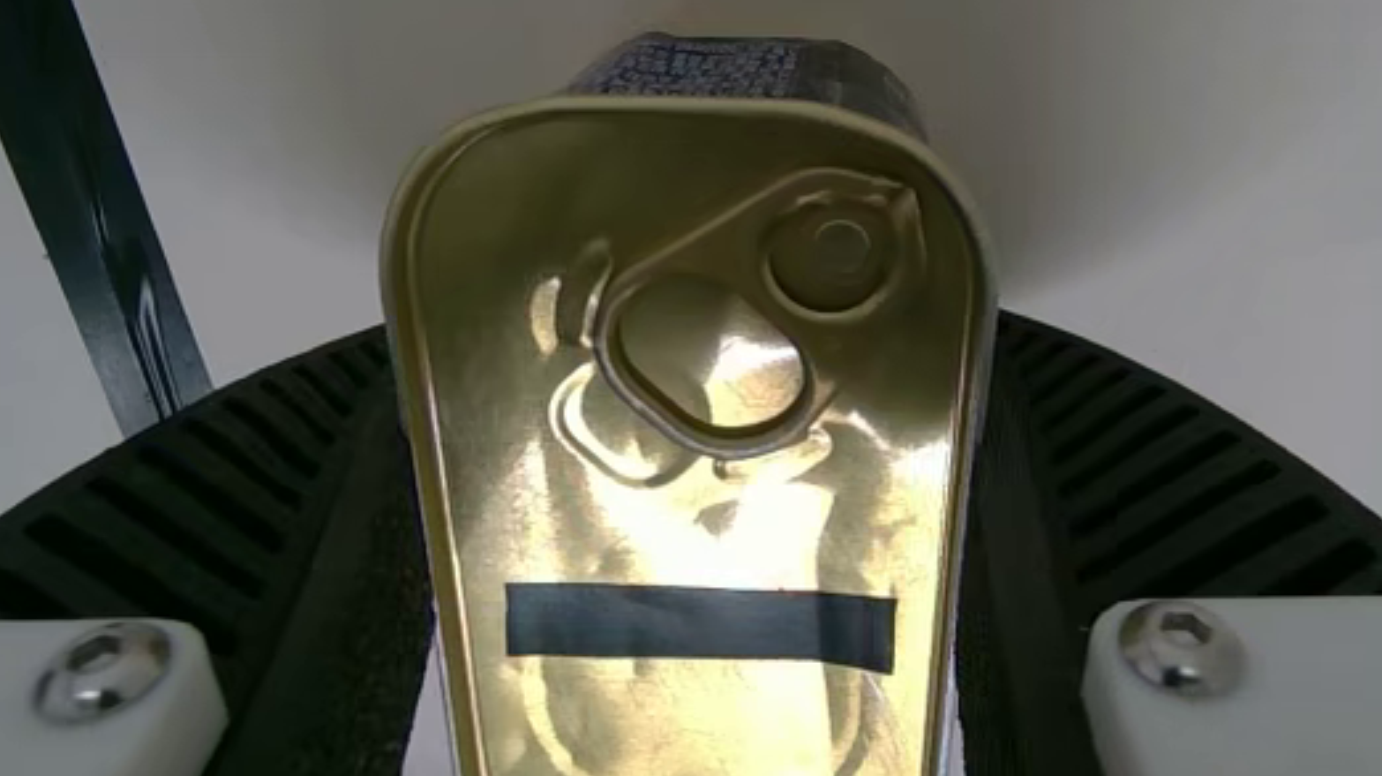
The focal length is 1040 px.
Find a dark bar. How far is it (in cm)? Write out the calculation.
Position in the image: (557, 618)
Edge pixels: (505, 616), (894, 633)
Size in pixels = √((894 − 505)² + (633 − 616)²) = 389 px
Physical size ≈ 4.3 cm
Depth = focal length × physical size ÷ size in pixels = 1040 × 4.3 ÷ 389 = 11.5 cm
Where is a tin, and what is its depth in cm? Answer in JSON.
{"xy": [692, 311], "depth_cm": 9.9}
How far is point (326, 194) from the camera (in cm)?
14.7
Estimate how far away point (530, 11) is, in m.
0.135
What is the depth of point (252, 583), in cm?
7.7
